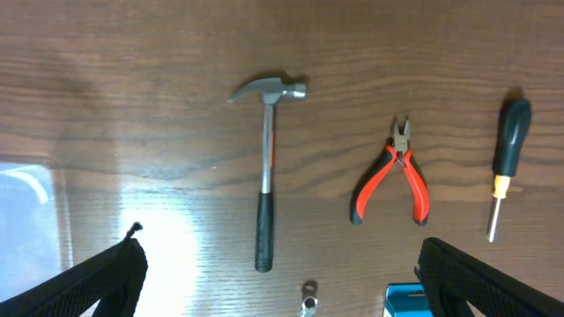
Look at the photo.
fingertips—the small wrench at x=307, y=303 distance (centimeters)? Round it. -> 24 cm.
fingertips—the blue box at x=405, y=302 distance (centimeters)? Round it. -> 28 cm.
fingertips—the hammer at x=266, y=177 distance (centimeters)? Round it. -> 17 cm.
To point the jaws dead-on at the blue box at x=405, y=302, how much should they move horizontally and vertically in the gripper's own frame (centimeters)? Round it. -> Right: 13 cm / down: 20 cm.
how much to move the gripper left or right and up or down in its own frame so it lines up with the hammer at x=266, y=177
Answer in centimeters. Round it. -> Left: 1 cm / down: 6 cm.
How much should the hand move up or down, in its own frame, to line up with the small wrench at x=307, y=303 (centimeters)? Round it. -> Down: 19 cm.
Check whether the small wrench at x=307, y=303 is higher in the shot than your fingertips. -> No.
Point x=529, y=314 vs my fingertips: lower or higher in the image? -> Lower.
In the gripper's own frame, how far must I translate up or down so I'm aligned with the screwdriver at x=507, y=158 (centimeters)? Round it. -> Down: 5 cm.
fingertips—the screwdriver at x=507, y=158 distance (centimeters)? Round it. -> 29 cm.
